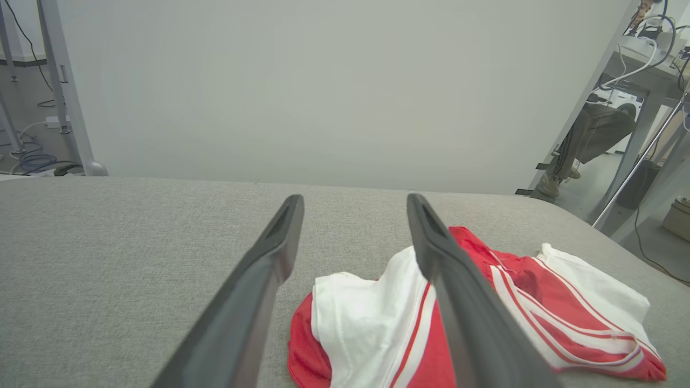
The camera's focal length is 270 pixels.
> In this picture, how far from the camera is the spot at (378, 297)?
roughly 21.3 cm
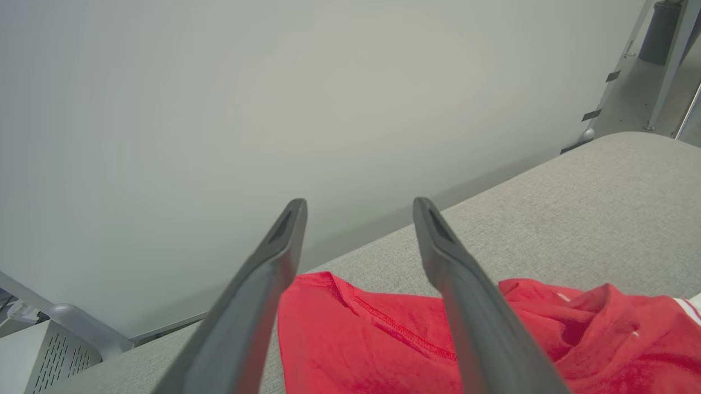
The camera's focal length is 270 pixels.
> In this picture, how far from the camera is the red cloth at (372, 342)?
roughly 24.1 cm
